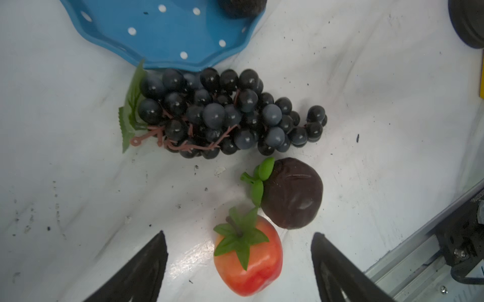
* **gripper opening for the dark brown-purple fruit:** 2 in
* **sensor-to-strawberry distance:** 5 in
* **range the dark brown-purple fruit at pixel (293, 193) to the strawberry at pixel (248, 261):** 2 in
